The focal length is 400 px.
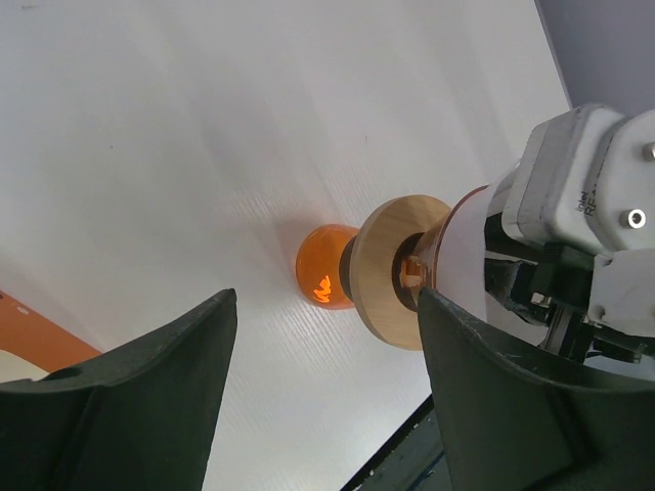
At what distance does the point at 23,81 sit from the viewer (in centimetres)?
29.8

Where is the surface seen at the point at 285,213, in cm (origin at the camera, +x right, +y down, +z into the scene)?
(-4.6, -3.6, 40.4)

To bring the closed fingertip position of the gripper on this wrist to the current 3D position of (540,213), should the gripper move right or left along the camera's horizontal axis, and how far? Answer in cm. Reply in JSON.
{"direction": "right", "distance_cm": 6.4}

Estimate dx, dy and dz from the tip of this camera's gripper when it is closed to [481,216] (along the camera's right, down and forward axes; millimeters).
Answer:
(88, -36, 79)

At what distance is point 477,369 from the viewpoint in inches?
3.56

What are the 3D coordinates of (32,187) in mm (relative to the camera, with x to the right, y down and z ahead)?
(-226, -46, 300)

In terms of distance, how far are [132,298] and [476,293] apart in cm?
27.3

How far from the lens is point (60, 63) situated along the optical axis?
310 millimetres

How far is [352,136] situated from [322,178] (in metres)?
0.063

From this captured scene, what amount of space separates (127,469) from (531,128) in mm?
680

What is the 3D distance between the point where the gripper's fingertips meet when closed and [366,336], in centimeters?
31.6

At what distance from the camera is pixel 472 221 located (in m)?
0.230

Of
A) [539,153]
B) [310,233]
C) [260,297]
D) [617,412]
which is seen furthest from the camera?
[310,233]

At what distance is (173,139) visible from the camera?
351mm

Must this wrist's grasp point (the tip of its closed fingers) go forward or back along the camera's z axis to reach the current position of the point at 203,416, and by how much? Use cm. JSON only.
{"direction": "back", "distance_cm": 3.8}

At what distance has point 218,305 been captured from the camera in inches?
4.94

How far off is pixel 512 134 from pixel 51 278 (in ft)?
1.939

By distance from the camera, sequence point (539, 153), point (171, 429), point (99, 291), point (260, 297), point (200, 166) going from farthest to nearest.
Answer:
point (260, 297), point (200, 166), point (99, 291), point (539, 153), point (171, 429)

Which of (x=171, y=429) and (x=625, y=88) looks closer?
(x=171, y=429)

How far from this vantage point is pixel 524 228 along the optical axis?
126 millimetres

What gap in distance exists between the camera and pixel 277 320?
1.309 ft

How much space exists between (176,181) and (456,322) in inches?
12.16

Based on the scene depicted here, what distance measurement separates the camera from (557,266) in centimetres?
12.5

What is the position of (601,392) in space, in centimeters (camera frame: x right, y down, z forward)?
(3.4, 1.8, 5.0)

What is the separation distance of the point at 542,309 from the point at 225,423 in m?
0.309

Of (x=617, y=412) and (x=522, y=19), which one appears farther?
(x=522, y=19)
